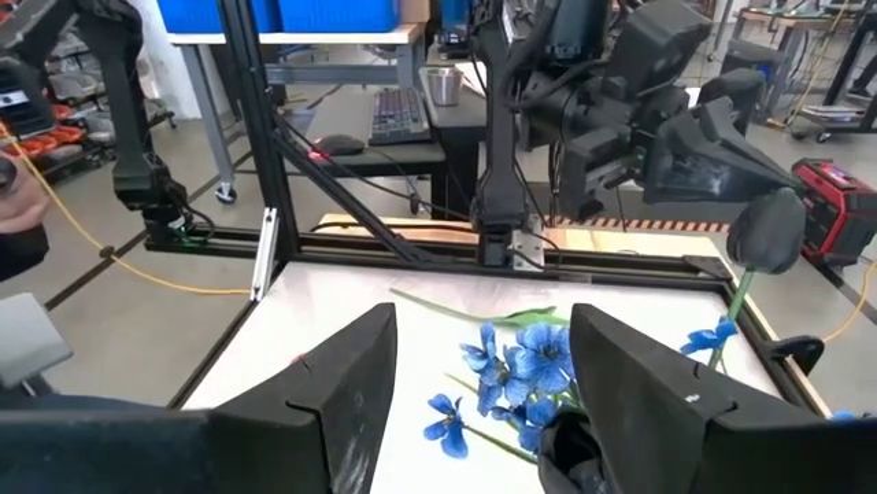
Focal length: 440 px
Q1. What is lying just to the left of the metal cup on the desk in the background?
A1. It is a computer keyboard.

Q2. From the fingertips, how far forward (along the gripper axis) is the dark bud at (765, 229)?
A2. 0.156 meters

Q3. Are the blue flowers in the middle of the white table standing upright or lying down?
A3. They are lying down on the table.

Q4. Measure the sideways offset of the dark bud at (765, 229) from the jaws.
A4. right by 0.182 meters

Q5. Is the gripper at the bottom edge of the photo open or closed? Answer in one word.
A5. Open

